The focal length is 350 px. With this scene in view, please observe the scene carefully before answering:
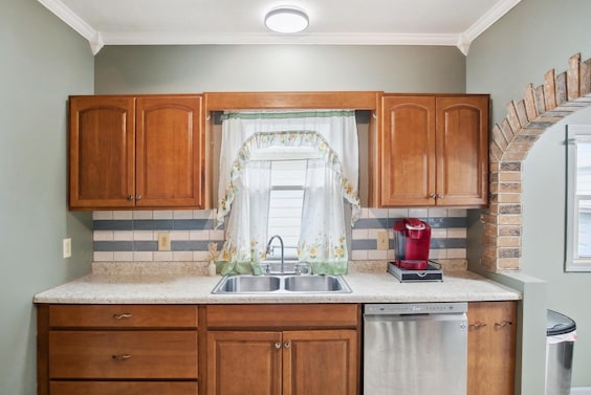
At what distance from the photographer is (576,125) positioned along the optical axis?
2.53m

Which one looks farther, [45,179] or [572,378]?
[572,378]

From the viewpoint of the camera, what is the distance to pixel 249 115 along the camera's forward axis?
2.57 meters

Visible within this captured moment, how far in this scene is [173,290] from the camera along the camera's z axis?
2129 mm

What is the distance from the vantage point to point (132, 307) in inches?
79.3

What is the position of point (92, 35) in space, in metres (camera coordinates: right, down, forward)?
(-1.46, -1.17, 2.54)

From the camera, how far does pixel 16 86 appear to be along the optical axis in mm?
1902

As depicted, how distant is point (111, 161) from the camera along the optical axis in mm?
2347

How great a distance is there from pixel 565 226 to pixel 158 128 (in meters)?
3.01

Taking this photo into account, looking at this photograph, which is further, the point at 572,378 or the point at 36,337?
the point at 572,378

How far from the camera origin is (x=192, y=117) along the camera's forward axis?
2.35m

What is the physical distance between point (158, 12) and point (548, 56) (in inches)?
91.3

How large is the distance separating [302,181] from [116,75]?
159cm

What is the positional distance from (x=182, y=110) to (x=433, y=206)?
5.95 ft

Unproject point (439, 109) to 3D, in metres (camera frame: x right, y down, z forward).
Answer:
(0.97, -0.59, 2.33)

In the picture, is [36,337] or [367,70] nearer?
[36,337]

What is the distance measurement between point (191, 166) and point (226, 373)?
132 cm

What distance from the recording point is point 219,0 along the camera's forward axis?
2.13m

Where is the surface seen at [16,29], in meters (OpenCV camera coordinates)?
(-1.50, -0.90, 1.91)

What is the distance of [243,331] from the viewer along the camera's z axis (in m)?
2.01

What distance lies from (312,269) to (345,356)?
2.28 feet
